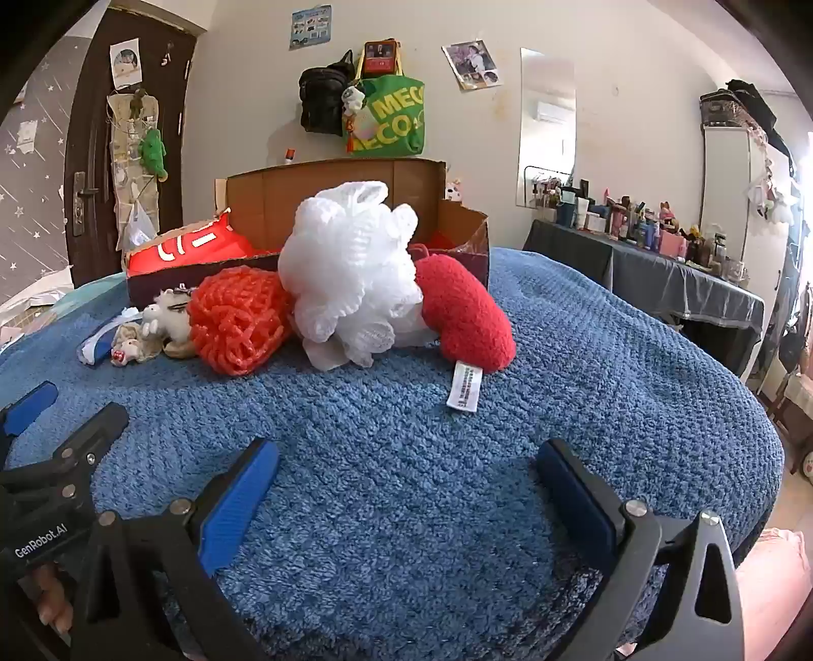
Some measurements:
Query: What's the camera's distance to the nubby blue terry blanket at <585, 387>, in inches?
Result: 5.7 inches
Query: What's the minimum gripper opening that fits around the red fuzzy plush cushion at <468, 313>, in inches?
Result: 1.5 inches
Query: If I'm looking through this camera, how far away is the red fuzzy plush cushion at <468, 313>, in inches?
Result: 6.0 inches
